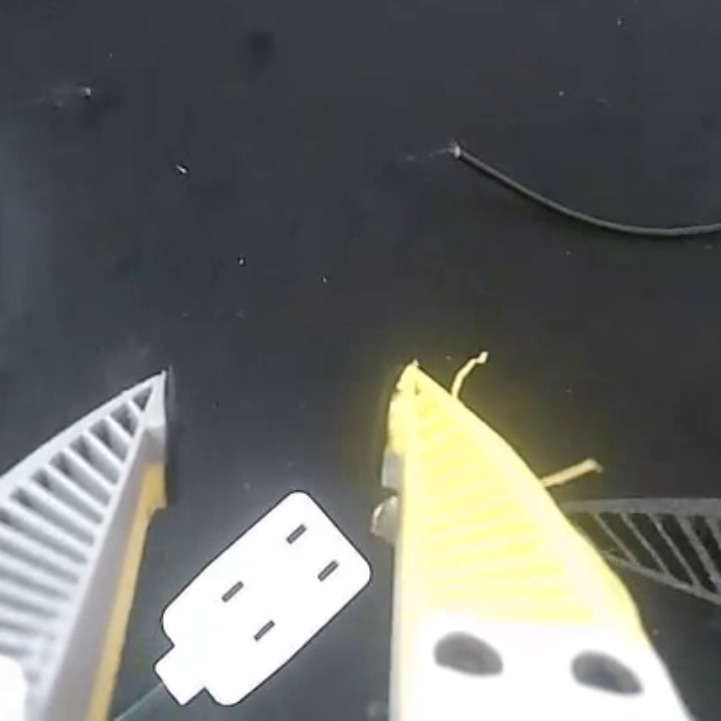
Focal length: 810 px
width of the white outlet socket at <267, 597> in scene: 3 centimeters.
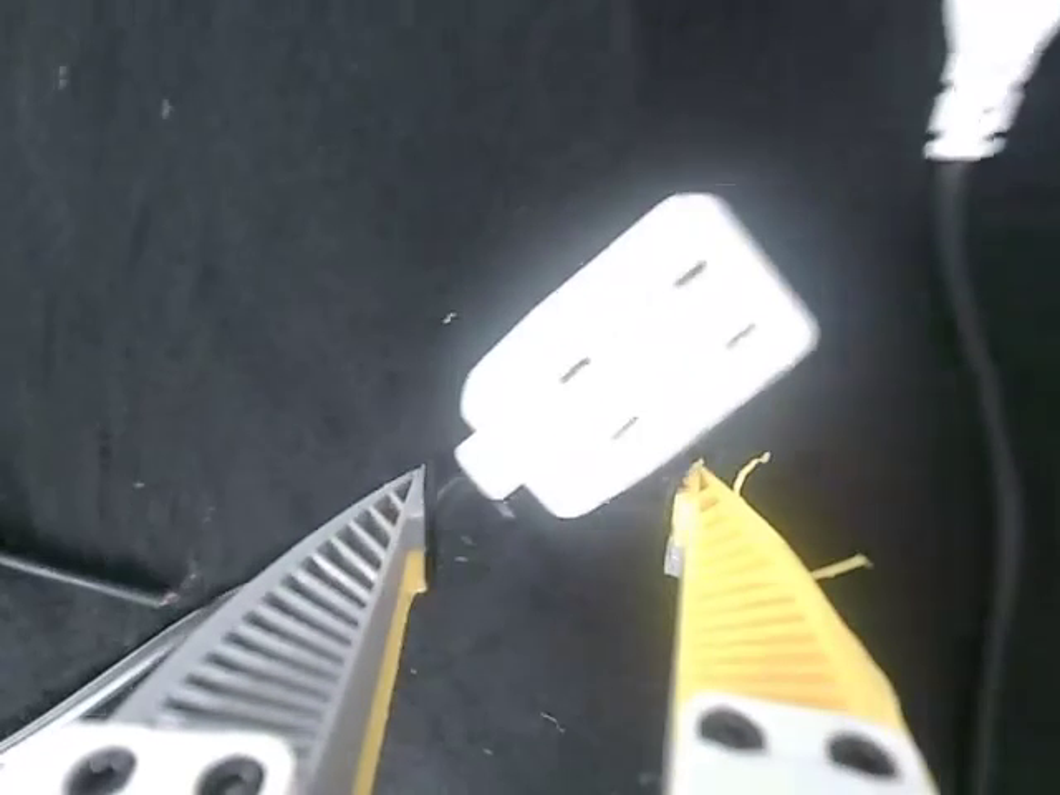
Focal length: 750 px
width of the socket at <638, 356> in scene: 4 centimeters.
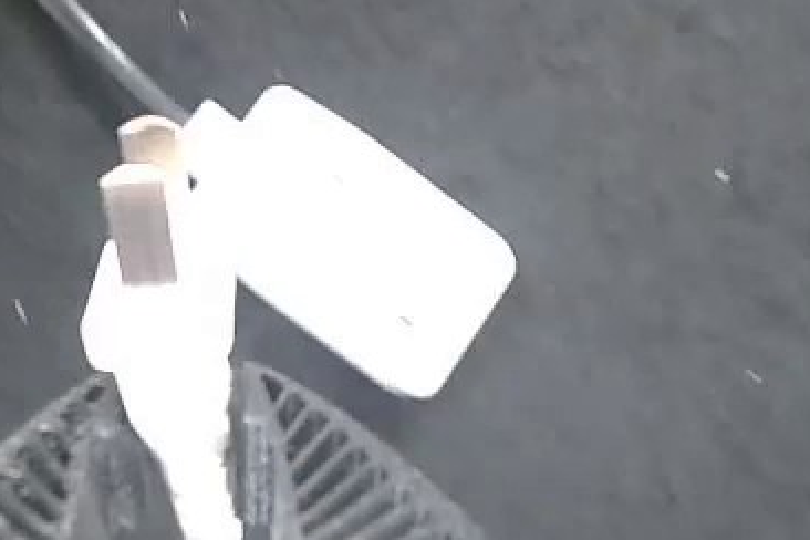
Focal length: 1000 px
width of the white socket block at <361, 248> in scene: 3 centimeters.
